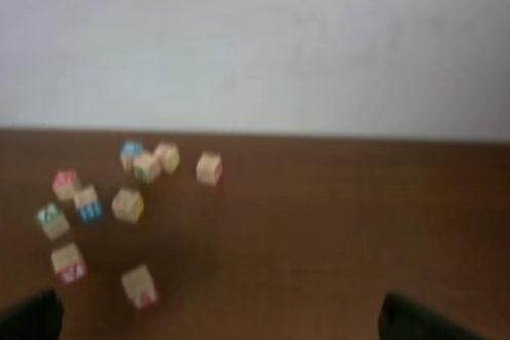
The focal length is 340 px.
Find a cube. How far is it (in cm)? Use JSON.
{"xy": [137, 283], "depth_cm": 37.4}
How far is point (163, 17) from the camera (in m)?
0.490
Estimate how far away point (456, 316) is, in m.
0.354
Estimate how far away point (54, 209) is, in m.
0.466
